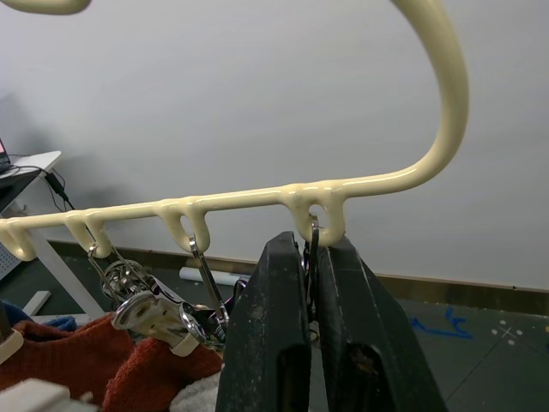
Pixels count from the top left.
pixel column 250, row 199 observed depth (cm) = 9.2
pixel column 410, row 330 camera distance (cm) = 6.3
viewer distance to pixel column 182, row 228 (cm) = 10.1
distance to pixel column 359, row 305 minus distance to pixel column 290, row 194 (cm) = -2.1
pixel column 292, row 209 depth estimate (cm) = 8.8
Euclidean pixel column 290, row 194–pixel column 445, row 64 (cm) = 4.5
